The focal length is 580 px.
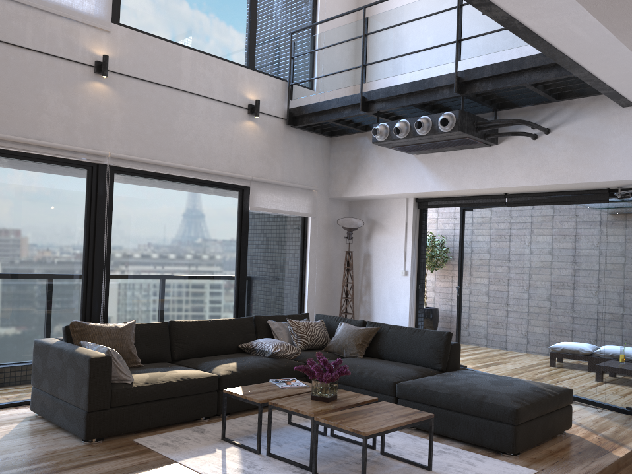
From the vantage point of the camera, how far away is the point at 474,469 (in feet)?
11.9

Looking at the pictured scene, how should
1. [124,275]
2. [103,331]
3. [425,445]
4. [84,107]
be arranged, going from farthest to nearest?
[124,275], [84,107], [103,331], [425,445]

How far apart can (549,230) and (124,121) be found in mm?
4400

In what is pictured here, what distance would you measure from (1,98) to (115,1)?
1.40m

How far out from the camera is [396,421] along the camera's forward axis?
3392 mm

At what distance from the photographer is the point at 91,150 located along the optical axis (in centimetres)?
505

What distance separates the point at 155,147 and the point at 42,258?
143 cm

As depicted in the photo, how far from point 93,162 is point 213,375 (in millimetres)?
2146

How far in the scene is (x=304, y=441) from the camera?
4055mm

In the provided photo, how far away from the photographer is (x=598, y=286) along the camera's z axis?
18.5ft

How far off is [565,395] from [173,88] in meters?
4.39

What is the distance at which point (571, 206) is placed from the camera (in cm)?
596

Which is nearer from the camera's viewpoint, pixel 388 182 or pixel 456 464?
pixel 456 464

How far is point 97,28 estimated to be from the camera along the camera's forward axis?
203 inches

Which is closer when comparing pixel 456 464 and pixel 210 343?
pixel 456 464

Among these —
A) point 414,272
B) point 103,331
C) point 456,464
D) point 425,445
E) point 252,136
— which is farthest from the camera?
point 414,272

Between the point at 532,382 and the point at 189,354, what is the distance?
2.89 meters

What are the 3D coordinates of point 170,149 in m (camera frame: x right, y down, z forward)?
(-1.40, -0.84, 5.66)

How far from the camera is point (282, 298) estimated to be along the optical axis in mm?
6806

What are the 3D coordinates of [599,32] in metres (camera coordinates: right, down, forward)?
(1.65, -1.19, 3.42)

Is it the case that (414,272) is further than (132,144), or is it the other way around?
(414,272)

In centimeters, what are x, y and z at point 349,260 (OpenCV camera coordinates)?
(41, 29, 713)

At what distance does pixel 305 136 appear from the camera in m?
6.96
